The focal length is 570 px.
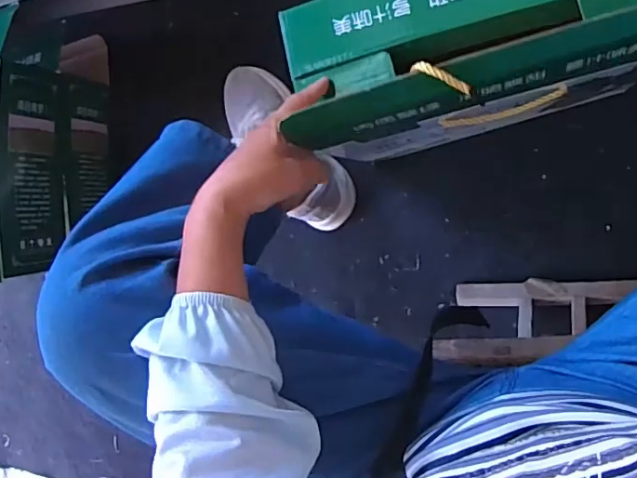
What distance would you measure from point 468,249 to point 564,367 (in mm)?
310

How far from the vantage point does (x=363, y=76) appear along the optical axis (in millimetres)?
480

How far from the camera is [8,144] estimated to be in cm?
64.3

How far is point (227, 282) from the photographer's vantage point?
390 millimetres

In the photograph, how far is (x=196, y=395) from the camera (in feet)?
1.112

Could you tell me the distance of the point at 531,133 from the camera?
0.695 metres

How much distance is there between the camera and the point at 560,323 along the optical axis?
69.5 centimetres

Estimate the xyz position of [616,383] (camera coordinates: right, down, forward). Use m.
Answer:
(0.229, 0.124, 0.403)

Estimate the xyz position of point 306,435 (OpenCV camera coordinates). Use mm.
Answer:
(-12, 129, 362)

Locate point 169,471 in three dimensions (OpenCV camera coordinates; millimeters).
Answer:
(-95, 140, 319)

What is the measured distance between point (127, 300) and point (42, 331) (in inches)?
3.00

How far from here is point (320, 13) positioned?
489 millimetres

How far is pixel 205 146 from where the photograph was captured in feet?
1.837

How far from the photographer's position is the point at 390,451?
16.59 inches

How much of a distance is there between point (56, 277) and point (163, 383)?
0.378ft
